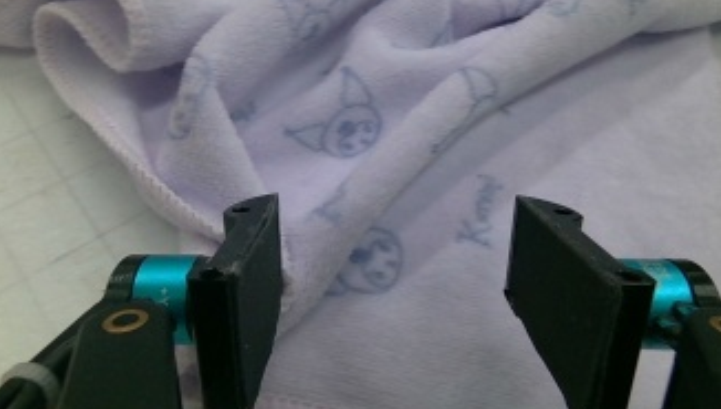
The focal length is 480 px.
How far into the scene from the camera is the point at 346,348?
115mm

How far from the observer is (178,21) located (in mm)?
137

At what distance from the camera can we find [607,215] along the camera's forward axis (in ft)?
0.48

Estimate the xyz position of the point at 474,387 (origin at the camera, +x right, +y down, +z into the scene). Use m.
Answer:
(0.026, 0.043, 0.112)

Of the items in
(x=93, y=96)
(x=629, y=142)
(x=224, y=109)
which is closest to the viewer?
(x=224, y=109)

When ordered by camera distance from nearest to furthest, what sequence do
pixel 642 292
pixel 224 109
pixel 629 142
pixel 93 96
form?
pixel 642 292, pixel 224 109, pixel 93 96, pixel 629 142

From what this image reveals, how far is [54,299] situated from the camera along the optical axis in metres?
0.11

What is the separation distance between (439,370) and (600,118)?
11.0 centimetres

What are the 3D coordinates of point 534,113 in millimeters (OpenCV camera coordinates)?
(59, -31, 164)

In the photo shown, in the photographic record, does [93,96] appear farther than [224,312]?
Yes

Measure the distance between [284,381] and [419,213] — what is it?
0.06 metres

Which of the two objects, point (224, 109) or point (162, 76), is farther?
point (162, 76)

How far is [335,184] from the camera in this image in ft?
0.40

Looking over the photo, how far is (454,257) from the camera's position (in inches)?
5.04

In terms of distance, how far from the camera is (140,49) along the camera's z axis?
13.4 cm

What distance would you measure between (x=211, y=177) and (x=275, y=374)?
1.90 inches

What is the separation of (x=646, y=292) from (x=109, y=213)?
125mm

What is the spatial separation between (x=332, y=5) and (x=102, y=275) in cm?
10.5

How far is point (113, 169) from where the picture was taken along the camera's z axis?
138mm

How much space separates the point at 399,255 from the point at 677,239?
87mm

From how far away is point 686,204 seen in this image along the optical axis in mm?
150

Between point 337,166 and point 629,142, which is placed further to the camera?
point 629,142

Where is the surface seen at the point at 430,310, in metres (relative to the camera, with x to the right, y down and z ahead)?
(0.018, 0.027, 0.123)
